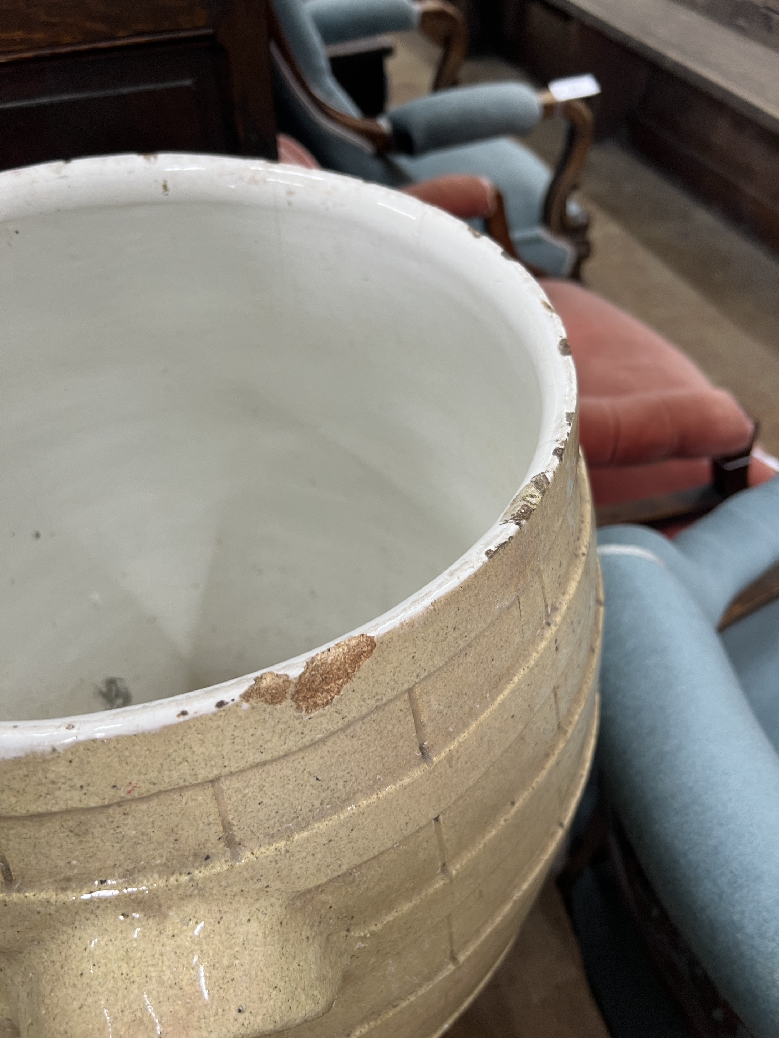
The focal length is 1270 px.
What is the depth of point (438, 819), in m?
1.012
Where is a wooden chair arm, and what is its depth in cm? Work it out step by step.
Position in the image: (567, 163)
Opposite edges: (564, 235), (570, 101)
Size in the image = √((570 − 564)² + (235 − 101)²) = 134 px
Physical size ≈ 27.0 cm
Distance = focal length × physical size ÷ size in the image = 1270 × 27.0 ÷ 134 = 255.9 cm
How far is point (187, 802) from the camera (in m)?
0.960
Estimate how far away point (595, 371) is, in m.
2.088
